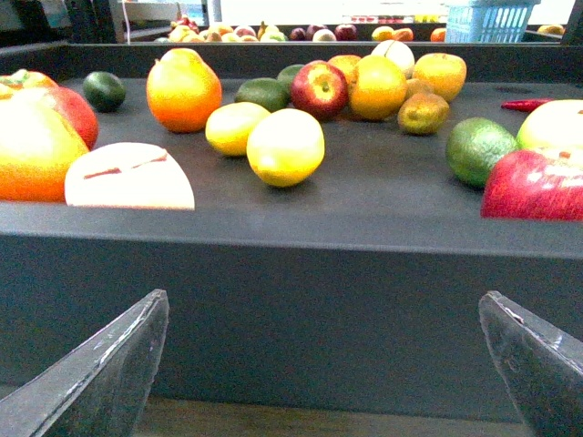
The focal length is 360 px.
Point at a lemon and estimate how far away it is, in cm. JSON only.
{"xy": [285, 145], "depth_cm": 32.2}
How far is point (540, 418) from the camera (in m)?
0.080
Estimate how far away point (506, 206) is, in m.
0.227
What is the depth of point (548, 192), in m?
0.209
